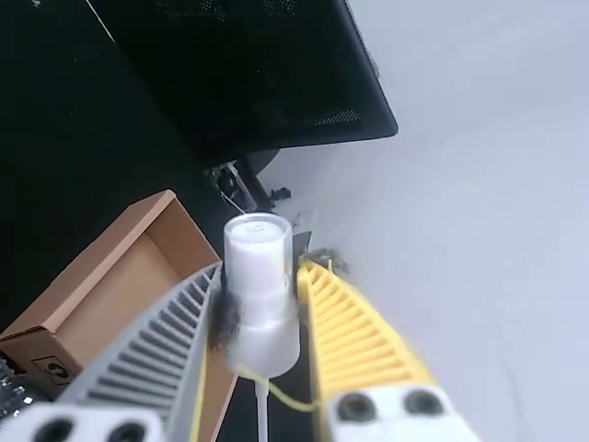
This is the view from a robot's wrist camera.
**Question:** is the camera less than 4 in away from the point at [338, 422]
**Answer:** yep

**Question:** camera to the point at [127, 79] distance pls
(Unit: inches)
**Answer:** 17.9 in

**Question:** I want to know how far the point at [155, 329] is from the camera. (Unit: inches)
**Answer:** 3.8 in

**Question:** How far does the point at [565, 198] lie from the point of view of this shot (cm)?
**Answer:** 79.7 cm

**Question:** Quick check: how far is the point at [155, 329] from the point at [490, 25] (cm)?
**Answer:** 124.4 cm

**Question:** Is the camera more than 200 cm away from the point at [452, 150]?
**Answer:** nope

